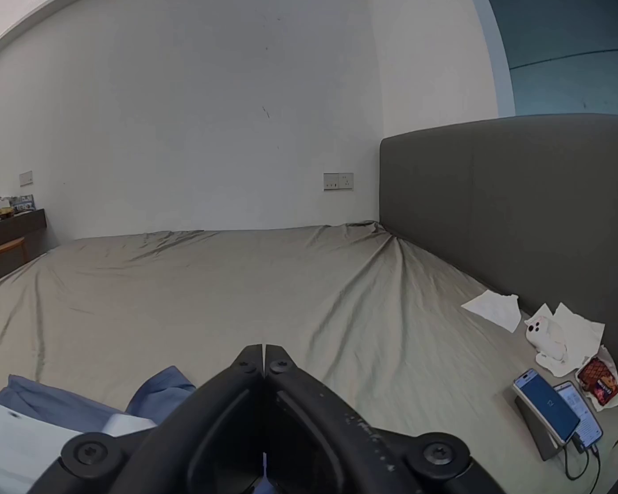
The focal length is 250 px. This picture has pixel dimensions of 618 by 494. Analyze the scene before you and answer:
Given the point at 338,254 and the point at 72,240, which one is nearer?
the point at 338,254

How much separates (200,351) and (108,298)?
1.342ft

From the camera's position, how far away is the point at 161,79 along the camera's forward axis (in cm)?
103.2

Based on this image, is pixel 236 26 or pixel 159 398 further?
pixel 236 26

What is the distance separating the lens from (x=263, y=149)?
1276mm

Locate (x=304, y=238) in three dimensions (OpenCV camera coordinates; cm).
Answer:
(-2.3, -4.1, 121.1)

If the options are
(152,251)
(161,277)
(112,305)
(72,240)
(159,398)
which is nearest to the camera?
(159,398)

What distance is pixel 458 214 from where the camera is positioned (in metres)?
0.786

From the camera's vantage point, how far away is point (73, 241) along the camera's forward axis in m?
1.130

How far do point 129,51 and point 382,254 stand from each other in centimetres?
178.9

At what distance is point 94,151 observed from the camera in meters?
1.053

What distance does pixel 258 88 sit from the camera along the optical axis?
117.0 cm

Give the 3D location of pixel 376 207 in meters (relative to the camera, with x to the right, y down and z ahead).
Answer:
(0.415, -0.235, 1.489)

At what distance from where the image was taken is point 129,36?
87.8cm

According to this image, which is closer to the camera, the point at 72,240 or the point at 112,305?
the point at 112,305

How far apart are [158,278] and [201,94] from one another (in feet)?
3.349

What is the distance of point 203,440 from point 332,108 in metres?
1.487

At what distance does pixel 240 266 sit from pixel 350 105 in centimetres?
109.2

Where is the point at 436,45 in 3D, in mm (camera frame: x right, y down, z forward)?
(571, -813, 745)

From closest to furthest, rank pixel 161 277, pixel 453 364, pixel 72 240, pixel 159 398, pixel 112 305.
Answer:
1. pixel 159 398
2. pixel 453 364
3. pixel 112 305
4. pixel 161 277
5. pixel 72 240

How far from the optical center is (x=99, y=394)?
0.898 feet

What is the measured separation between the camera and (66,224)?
1.127m

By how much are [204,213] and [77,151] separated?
3.184 ft
